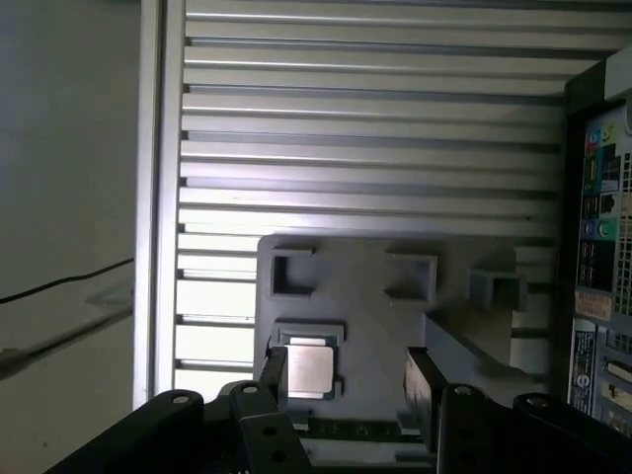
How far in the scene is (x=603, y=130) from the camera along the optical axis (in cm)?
28.6

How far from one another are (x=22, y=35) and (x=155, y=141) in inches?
48.93

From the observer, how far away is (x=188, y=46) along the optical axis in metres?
0.331

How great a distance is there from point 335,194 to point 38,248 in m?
1.227

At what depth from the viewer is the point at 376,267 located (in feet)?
1.074

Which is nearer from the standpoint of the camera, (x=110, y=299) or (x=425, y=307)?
(x=425, y=307)

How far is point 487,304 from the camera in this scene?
291mm

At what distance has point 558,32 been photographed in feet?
1.057

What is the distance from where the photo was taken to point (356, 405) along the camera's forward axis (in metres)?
0.333

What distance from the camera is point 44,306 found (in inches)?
47.20

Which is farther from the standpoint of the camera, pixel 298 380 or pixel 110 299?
pixel 110 299

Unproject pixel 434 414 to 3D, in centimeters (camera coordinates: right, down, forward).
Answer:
(3.4, 5.0, 11.2)

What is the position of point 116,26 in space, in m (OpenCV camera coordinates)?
(-0.601, -0.645, 1.155)

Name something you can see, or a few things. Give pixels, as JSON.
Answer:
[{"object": "black wire", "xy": [69, 279]}]

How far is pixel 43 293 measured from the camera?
119.7 cm

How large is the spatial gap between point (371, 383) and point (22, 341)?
1.319 meters

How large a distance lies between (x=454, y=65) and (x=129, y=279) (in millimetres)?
1130

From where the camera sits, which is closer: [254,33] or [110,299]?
[254,33]
